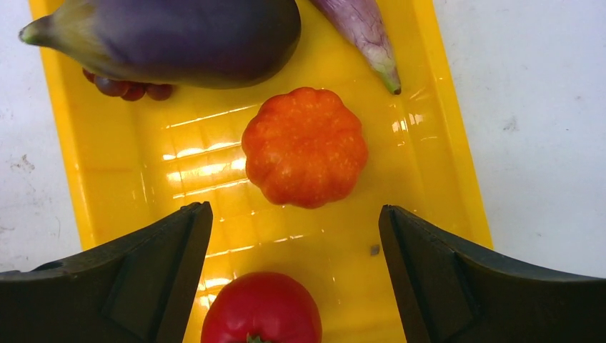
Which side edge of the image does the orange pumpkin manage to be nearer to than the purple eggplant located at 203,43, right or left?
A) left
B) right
B
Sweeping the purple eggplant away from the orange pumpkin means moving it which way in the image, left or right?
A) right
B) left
B
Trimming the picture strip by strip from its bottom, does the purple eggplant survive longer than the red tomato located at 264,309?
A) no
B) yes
B
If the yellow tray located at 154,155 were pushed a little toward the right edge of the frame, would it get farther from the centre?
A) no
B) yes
A
